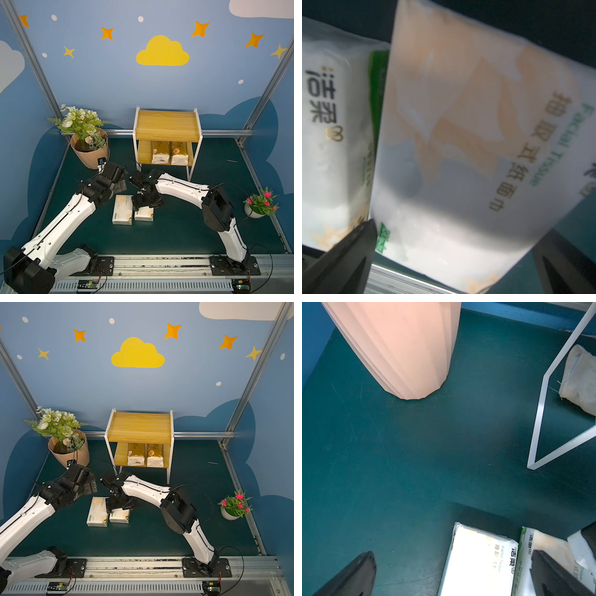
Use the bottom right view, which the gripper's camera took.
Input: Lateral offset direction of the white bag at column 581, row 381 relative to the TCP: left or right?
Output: Right for the white bag at column 581, row 381.
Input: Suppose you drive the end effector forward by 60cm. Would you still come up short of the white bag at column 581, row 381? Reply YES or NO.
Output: NO
